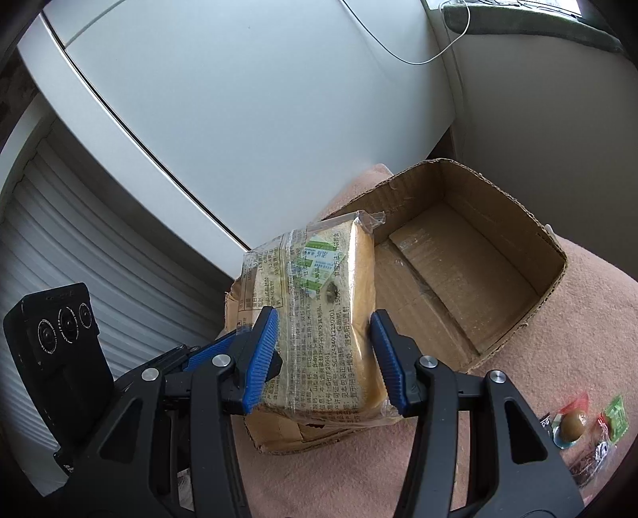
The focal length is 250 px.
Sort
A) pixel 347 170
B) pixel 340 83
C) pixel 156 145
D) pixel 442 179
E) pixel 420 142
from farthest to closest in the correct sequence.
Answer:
pixel 420 142 > pixel 347 170 > pixel 340 83 > pixel 442 179 > pixel 156 145

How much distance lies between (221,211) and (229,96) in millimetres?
130

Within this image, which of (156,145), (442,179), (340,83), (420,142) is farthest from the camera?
(420,142)

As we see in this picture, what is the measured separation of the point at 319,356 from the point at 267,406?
43 millimetres

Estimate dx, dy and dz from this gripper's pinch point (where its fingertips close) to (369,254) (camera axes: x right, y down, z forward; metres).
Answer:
(0.025, -0.035, 0.003)

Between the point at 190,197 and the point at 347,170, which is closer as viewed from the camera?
the point at 190,197

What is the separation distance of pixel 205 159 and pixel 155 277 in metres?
0.249

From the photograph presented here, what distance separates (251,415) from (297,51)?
38.5 centimetres

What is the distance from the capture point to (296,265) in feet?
0.454

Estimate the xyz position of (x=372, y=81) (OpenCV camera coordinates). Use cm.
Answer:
(8.3, -27.4, 31.9)

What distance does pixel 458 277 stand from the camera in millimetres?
196

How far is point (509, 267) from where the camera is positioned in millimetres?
174

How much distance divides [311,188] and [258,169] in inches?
3.40

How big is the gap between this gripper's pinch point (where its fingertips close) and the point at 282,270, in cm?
3.7

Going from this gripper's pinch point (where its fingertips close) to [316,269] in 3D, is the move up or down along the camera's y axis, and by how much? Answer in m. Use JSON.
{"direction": "up", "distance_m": 0.027}

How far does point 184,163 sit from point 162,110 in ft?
0.206

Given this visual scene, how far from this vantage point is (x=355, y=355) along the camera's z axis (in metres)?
0.099

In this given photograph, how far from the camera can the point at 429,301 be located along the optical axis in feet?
0.649

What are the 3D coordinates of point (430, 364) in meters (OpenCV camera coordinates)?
(0.038, 0.039, 0.072)

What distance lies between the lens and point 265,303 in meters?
0.137

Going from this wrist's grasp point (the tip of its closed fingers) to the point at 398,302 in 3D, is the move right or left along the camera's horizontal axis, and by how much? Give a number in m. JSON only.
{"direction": "right", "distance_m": 0.069}

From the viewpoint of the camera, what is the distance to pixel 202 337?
45.5cm

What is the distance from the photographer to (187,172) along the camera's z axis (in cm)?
21.7

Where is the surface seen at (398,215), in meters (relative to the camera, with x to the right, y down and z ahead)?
(0.082, -0.038, 0.247)

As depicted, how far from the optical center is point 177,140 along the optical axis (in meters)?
0.197

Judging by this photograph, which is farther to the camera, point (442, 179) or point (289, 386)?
point (442, 179)

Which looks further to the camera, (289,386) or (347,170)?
(347,170)
